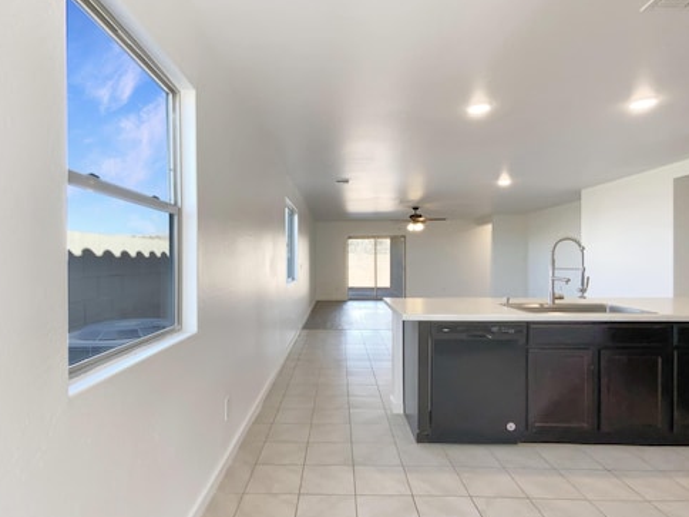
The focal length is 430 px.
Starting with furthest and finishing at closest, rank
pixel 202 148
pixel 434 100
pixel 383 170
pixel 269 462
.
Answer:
1. pixel 383 170
2. pixel 434 100
3. pixel 269 462
4. pixel 202 148

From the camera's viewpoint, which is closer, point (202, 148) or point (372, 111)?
point (202, 148)

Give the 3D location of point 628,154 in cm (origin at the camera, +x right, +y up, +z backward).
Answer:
(303, 111, -486)

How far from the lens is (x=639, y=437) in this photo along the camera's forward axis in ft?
9.72

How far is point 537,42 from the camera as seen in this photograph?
7.56 ft

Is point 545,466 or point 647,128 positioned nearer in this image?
point 545,466

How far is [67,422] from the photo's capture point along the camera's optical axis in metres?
1.05

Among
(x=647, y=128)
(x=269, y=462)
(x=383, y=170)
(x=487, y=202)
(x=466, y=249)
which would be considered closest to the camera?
(x=269, y=462)

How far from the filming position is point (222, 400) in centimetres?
249

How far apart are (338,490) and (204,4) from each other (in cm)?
248

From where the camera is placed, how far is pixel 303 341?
6.54m

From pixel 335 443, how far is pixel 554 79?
273 cm

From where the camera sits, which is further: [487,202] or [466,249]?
[466,249]

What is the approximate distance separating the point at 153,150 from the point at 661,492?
3111 mm

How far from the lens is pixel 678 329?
2917 mm

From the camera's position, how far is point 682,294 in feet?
17.4

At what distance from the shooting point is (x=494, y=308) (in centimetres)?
321

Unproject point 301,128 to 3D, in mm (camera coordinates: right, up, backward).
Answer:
(-381, 1109, -3732)

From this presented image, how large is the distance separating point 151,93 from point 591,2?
193 cm

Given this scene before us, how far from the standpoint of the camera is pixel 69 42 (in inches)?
48.7

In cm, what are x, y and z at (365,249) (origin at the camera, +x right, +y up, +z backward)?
(57, 24, -1270)

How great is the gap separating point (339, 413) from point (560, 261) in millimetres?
7249

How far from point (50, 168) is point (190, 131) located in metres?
1.11
